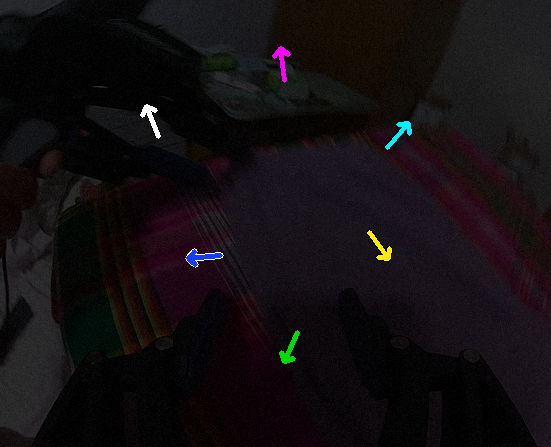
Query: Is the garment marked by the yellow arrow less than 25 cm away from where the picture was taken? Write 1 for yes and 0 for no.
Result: 1
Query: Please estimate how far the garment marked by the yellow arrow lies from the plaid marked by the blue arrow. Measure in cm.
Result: 12.6 cm.
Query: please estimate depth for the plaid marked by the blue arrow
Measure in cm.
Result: 14.3 cm.
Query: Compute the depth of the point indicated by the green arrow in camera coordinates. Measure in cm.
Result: 11.1 cm.
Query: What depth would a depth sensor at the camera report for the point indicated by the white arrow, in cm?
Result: 9.6 cm.
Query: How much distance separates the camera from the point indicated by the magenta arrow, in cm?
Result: 117.7 cm.
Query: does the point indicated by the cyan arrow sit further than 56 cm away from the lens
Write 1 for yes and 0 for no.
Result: 1
